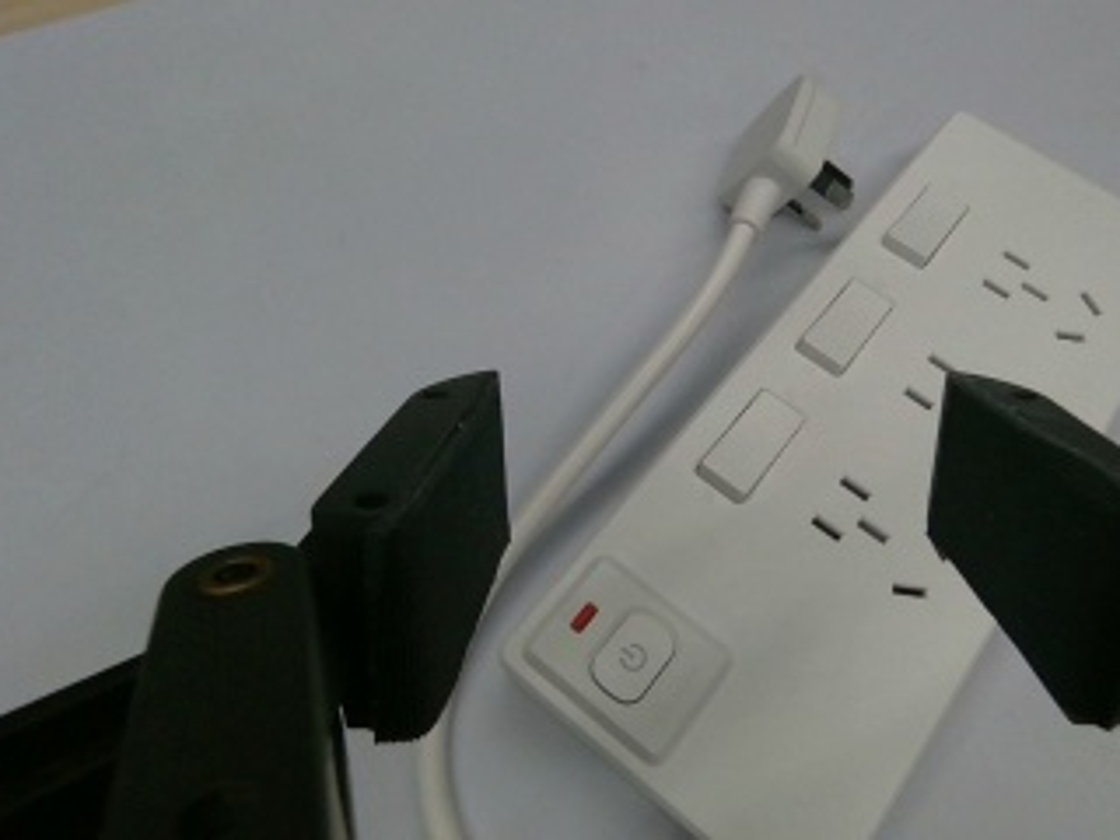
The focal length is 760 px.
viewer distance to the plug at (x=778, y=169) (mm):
219
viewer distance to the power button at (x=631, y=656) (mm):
165
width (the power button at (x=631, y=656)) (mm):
18
